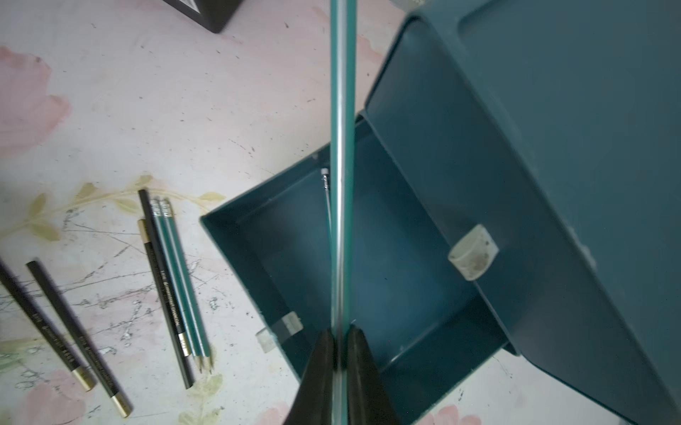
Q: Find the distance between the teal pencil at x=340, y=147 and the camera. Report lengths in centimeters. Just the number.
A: 7.4
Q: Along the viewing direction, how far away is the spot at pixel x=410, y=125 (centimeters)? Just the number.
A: 11.9
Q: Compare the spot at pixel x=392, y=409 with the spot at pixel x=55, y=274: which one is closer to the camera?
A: spot at pixel x=392, y=409
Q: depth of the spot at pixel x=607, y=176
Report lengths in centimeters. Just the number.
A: 9.2
